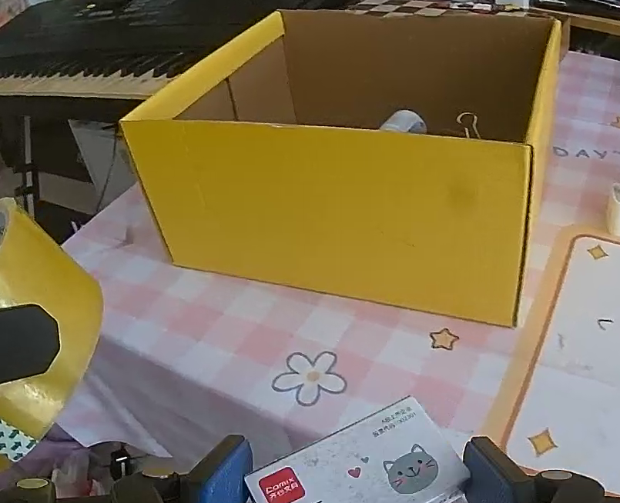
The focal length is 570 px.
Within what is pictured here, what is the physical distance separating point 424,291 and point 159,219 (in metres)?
0.182

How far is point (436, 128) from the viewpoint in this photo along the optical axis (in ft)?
1.582

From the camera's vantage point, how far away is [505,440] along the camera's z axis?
25.9cm

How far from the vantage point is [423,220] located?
0.948 feet

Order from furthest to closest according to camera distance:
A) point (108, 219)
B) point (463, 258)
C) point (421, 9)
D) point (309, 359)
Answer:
1. point (421, 9)
2. point (108, 219)
3. point (309, 359)
4. point (463, 258)

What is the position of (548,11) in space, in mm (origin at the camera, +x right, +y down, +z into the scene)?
(297, -317, 648)

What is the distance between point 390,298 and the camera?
13.24 inches

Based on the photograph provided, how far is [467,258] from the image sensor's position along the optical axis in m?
0.294

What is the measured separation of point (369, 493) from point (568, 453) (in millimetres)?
173

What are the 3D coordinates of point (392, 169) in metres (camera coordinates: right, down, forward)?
(0.039, -0.040, 0.276)

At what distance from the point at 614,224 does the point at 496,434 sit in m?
0.189

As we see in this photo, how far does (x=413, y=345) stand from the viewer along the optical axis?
316 millimetres

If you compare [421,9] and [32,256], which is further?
[421,9]

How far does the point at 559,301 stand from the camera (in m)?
0.322

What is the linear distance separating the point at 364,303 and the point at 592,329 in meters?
0.138

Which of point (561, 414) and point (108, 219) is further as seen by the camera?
point (108, 219)

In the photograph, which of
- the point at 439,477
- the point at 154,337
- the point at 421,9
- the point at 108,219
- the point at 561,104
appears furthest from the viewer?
the point at 421,9

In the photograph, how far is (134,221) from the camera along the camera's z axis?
465 mm

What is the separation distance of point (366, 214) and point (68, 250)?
0.900ft

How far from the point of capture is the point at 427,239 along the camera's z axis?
11.67 inches

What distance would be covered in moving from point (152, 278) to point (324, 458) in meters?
0.296

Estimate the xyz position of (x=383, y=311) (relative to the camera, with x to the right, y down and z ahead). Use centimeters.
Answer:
(4.4, 3.6, 34.0)

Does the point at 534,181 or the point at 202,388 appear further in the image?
the point at 202,388
